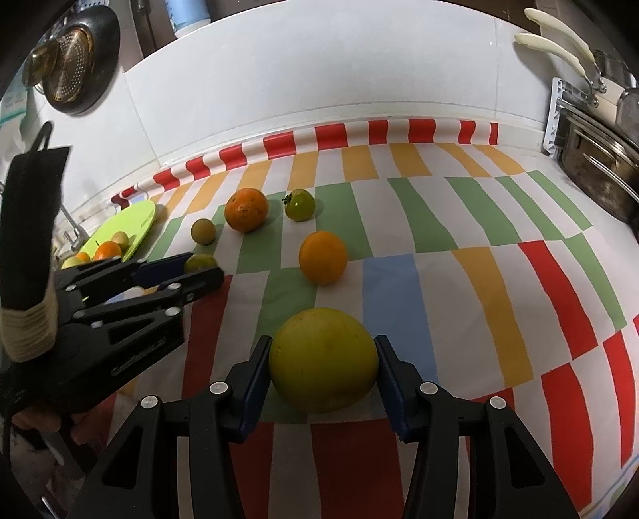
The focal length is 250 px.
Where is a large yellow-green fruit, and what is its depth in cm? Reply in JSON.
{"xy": [324, 359], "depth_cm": 8.9}
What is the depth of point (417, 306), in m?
0.146
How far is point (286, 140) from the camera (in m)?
0.310
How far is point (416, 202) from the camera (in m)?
0.215
